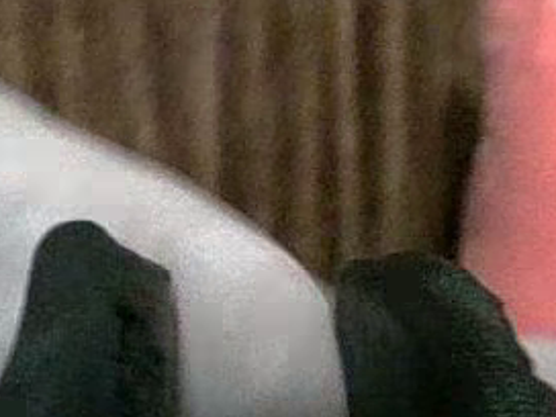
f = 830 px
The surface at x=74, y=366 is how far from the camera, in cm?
6.6 centimeters.
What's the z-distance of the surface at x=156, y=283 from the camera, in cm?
7.8 centimeters.
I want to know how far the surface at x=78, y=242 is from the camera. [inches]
3.3 inches.
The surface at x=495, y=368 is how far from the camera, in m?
0.070 meters.
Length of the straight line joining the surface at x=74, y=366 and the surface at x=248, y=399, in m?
0.029 meters.
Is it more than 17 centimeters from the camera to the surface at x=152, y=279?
No.
